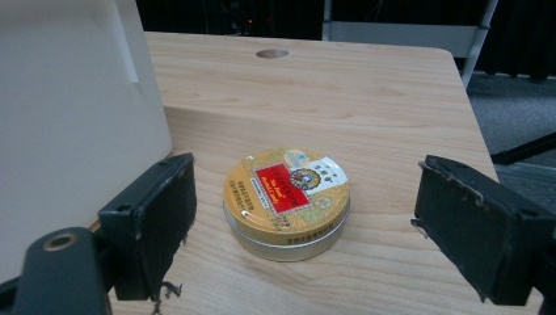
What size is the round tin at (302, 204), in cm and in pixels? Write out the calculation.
Physical size: about 6.5 cm
Edges: (224, 204), (348, 204)
Size in the image = 348 - 224 = 124 px
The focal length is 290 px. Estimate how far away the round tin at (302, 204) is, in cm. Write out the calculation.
Depth = focal length * physical size / size in the image = 290 * 6.5 / 124 = 15.2 cm
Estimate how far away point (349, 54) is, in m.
0.424
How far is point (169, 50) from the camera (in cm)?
47.2
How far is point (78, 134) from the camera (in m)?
0.141
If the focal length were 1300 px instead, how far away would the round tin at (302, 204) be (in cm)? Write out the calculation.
Depth = focal length * physical size / size in the image = 1300 * 6.5 / 124 = 68.1 cm
